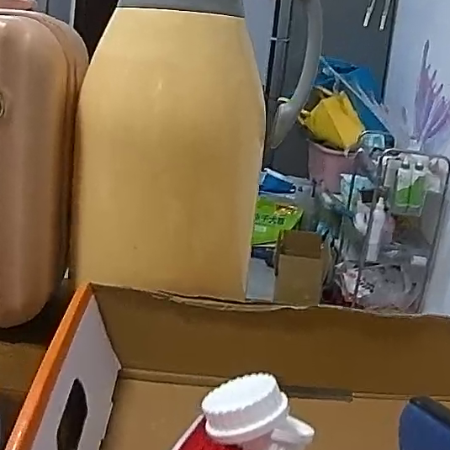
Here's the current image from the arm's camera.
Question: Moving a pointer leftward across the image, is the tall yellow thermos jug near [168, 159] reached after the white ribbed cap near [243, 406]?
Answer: yes

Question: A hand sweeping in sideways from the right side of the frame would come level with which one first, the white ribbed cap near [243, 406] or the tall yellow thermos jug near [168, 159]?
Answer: the white ribbed cap

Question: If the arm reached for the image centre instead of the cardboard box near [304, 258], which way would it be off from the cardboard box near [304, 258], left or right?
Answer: left

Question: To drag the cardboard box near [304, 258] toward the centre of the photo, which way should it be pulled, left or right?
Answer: left

